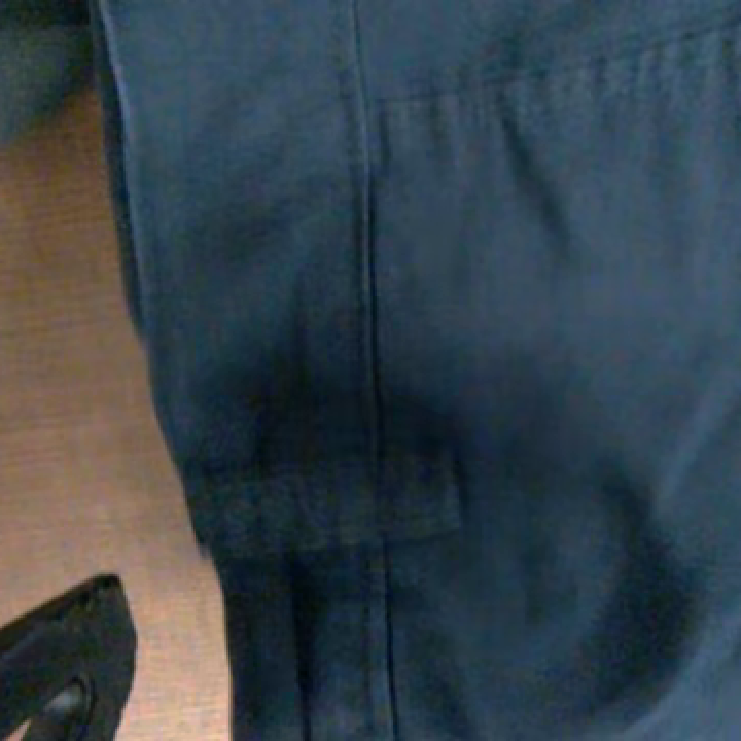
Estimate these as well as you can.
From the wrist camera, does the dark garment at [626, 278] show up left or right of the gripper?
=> Right
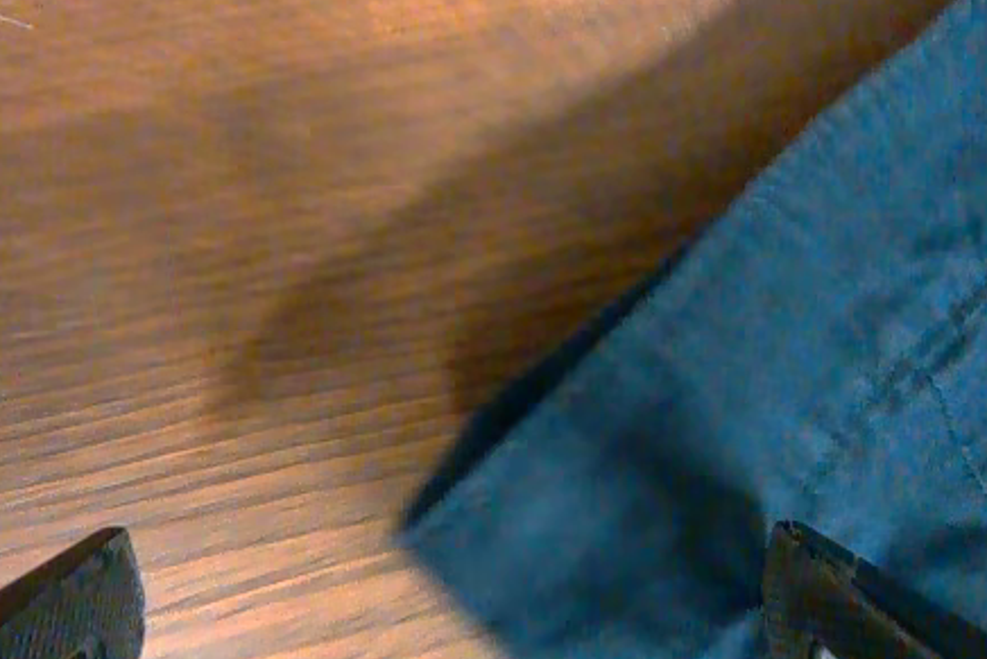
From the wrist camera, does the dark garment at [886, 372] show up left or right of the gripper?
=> Right
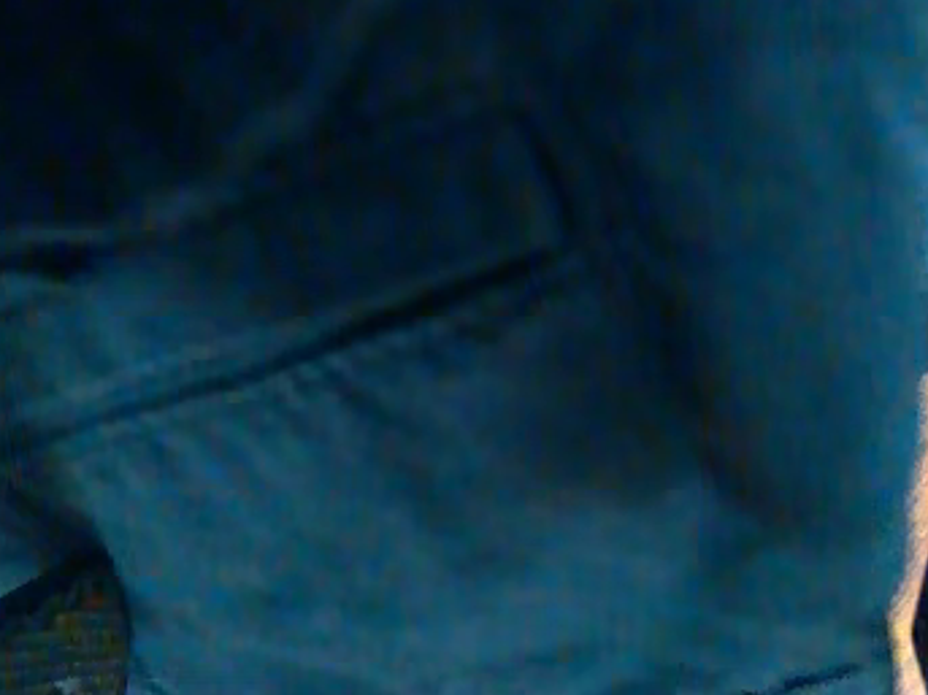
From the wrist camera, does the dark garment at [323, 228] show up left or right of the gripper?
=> Left
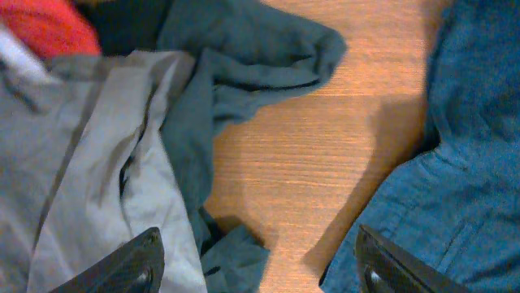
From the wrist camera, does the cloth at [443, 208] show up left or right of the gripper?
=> Right
